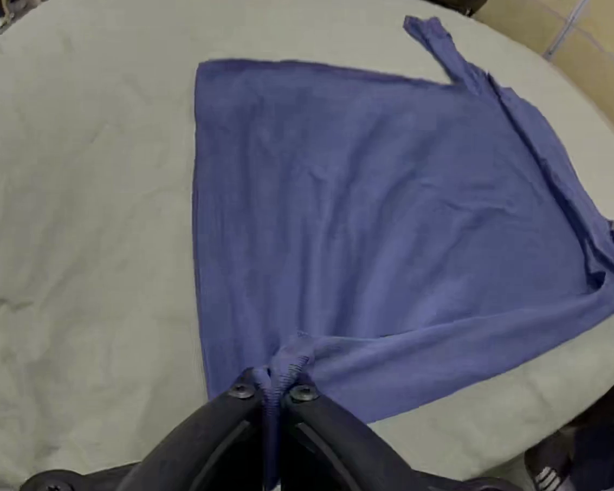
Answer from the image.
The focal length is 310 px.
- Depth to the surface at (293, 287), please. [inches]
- about 8.0 inches
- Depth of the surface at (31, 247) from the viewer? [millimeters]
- about 170 millimeters
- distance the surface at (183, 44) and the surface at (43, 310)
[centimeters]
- about 37.4 centimeters
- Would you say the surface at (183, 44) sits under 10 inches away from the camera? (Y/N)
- N
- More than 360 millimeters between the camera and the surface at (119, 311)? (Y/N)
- N
